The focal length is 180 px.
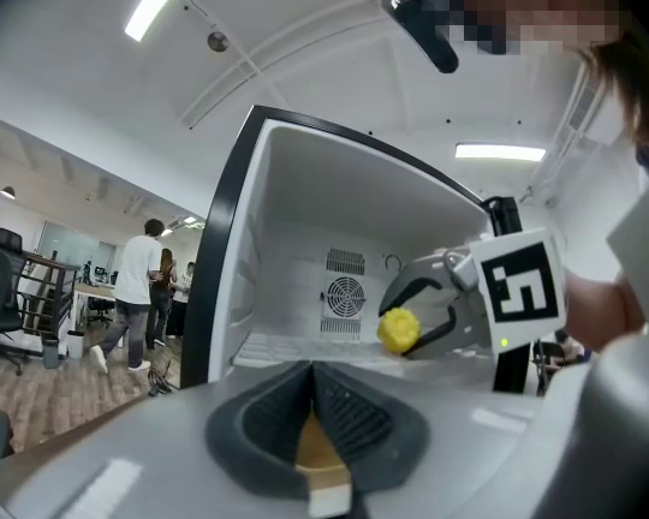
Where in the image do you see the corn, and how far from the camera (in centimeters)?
(398, 328), 19.0 centimeters

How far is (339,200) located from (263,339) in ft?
0.80

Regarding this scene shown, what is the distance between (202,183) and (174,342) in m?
2.72

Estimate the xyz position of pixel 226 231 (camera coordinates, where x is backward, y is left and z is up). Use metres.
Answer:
(-0.127, 0.075, 0.023)

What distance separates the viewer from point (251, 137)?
153 millimetres

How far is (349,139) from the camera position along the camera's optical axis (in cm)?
18.9

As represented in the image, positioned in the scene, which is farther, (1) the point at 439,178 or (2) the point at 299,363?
(1) the point at 439,178

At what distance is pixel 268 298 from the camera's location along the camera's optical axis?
12.50 inches

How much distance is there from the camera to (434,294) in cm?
36.2

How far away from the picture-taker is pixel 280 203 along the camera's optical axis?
0.949ft

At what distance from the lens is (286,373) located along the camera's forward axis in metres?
0.09

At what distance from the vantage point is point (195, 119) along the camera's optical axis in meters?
1.95

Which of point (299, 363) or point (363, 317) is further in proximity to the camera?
point (363, 317)

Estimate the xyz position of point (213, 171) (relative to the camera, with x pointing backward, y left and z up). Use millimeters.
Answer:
(-2537, 1793, 1494)

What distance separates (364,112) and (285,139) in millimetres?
2476

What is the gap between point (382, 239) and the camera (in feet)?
1.33

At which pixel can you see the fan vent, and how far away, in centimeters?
[344, 297], 36.7 centimeters

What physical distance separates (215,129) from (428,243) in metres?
3.25

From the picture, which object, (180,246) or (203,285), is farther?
(180,246)
